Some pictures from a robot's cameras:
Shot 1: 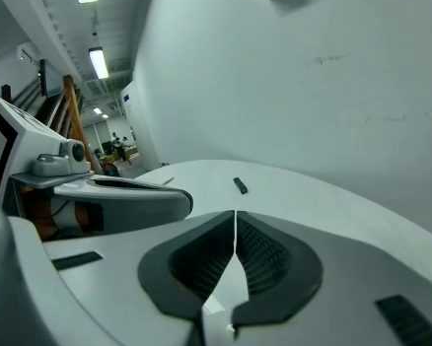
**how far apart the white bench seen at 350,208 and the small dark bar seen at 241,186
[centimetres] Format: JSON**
{"value_cm": 29.1}

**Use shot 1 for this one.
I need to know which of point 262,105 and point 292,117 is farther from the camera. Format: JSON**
{"value": "point 262,105"}

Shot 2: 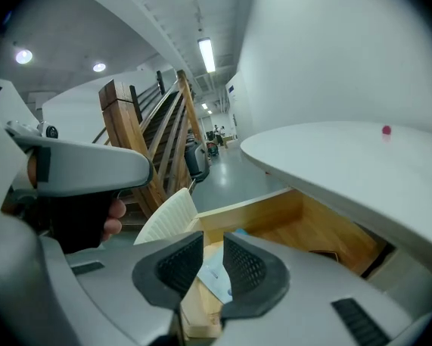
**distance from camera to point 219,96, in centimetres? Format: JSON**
{"value_cm": 419.7}

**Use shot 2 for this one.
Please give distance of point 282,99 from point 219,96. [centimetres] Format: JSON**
{"value_cm": 403.6}

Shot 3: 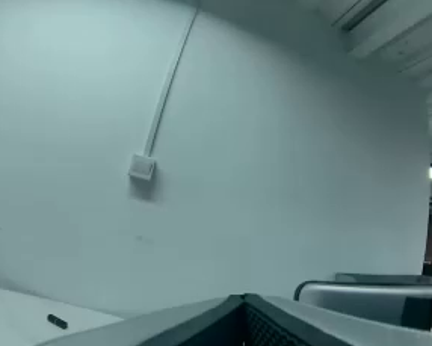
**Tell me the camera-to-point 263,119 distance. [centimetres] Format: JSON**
{"value_cm": 104.2}

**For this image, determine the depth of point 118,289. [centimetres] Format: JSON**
{"value_cm": 80.7}

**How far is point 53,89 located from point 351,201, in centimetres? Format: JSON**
{"value_cm": 153.4}

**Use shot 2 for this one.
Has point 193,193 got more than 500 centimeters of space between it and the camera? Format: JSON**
{"value": false}

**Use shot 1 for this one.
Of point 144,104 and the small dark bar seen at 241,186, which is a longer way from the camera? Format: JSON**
{"value": "point 144,104"}

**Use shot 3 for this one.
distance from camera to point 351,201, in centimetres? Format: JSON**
{"value_cm": 111.2}

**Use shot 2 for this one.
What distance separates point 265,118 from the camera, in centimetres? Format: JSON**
{"value_cm": 157.1}

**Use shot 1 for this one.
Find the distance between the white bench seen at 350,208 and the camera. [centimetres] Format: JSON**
{"value_cm": 24.9}

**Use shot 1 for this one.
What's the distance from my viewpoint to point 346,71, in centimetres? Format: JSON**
{"value_cm": 19.5}

